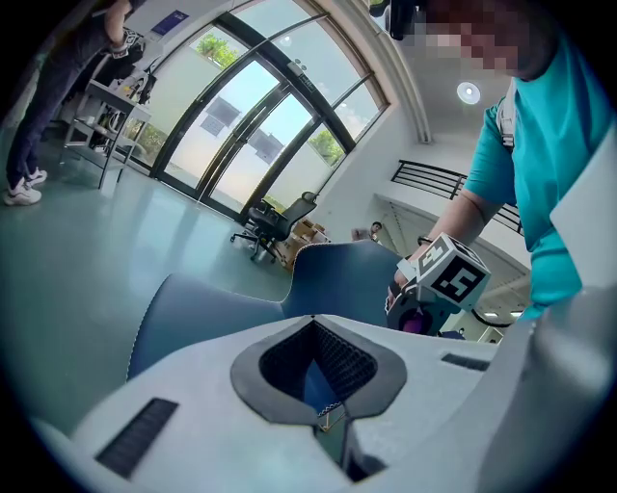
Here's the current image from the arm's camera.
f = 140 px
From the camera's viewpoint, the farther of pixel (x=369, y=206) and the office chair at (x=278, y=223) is pixel (x=369, y=206).
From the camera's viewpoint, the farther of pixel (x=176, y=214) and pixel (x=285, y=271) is pixel (x=285, y=271).
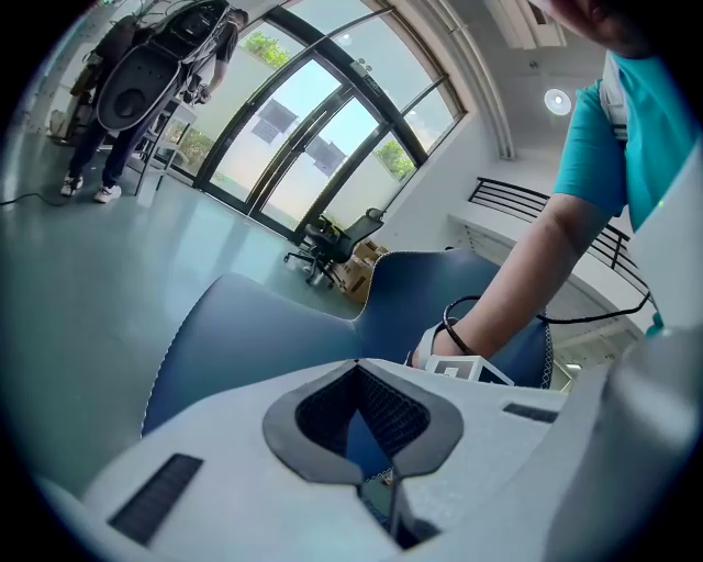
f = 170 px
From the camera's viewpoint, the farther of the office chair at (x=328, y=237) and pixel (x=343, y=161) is pixel (x=343, y=161).
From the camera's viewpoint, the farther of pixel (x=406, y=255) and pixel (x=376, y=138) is pixel (x=376, y=138).
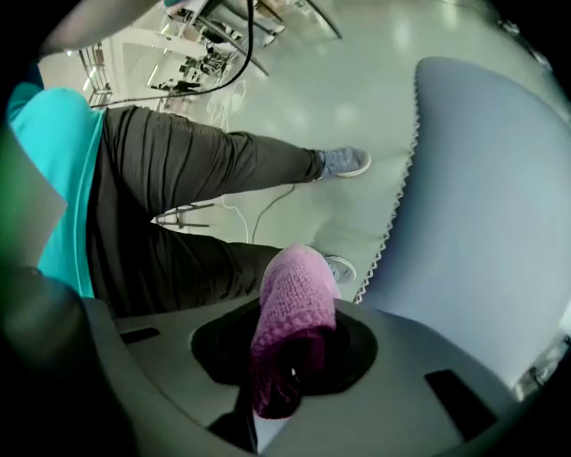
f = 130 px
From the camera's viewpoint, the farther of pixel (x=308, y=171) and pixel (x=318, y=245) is pixel (x=318, y=245).
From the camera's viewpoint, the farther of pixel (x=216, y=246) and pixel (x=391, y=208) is pixel (x=391, y=208).
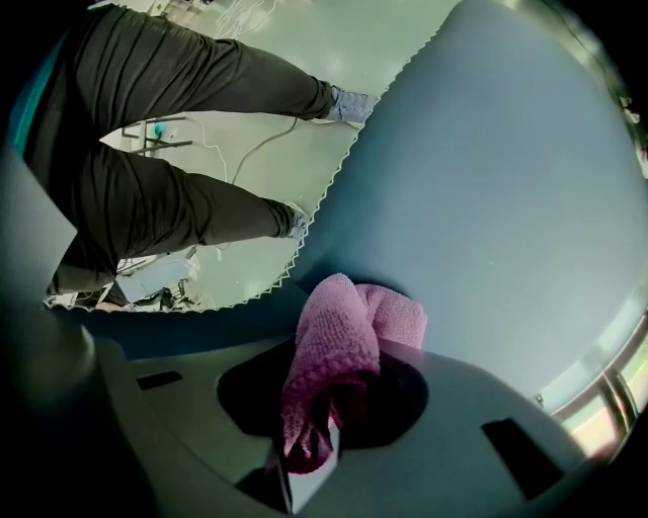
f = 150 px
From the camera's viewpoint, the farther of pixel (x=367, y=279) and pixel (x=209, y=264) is pixel (x=209, y=264).
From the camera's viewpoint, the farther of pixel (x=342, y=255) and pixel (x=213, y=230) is pixel (x=213, y=230).
